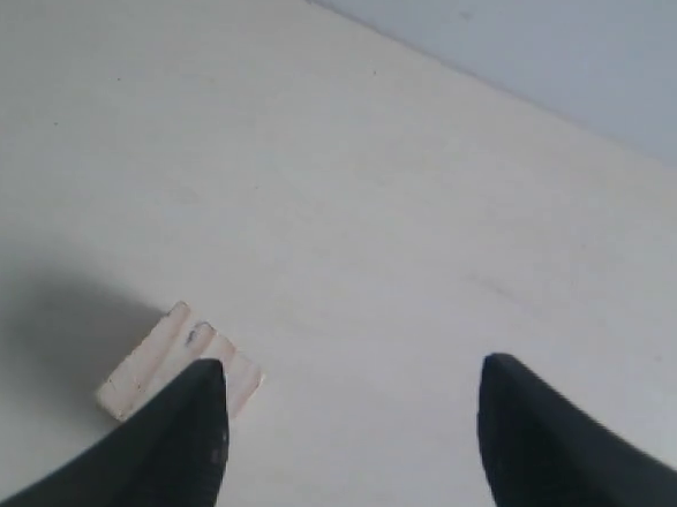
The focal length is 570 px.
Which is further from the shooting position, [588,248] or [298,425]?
[588,248]

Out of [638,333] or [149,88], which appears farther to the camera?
[638,333]

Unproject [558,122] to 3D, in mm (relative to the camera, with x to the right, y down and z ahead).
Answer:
(152, -90, 390)

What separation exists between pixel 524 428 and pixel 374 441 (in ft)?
0.702

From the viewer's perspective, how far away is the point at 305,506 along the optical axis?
0.280 meters

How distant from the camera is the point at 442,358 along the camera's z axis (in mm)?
319

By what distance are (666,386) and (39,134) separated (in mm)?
387

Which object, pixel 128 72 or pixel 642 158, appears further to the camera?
pixel 642 158

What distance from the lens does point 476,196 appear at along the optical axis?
35.5 centimetres

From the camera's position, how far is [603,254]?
0.368m

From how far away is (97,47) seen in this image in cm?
31.8

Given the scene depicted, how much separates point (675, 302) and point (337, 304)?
228mm

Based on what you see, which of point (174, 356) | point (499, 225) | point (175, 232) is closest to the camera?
point (174, 356)

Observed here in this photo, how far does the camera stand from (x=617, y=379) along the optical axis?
0.344 meters

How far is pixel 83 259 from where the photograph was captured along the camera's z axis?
0.936ft

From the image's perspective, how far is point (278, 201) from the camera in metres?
0.320

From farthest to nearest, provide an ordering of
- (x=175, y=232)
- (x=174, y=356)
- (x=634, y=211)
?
(x=634, y=211)
(x=175, y=232)
(x=174, y=356)

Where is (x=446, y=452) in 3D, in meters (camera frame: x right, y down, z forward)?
(0.057, 0.105, 0.305)

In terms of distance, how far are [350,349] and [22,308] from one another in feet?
0.527

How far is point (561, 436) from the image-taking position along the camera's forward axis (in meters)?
0.084

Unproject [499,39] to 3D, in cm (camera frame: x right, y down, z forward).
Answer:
(10.0, -13.2, 34.8)

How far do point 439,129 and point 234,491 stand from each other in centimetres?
24.0

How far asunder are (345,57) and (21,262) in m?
0.219
